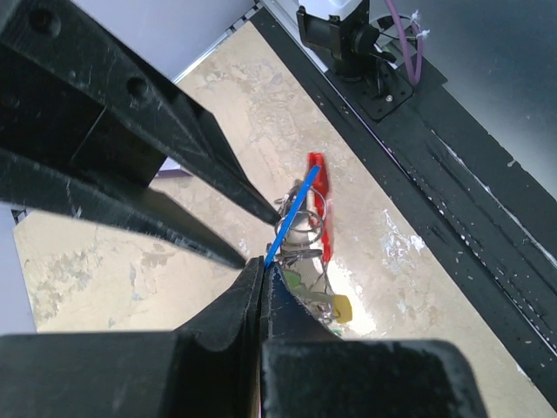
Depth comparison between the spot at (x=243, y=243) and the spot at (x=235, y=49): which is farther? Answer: the spot at (x=235, y=49)
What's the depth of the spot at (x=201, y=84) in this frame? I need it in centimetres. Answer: about 65 cm
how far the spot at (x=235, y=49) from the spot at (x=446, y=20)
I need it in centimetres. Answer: about 37 cm
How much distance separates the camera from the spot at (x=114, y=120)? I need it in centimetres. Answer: about 15 cm
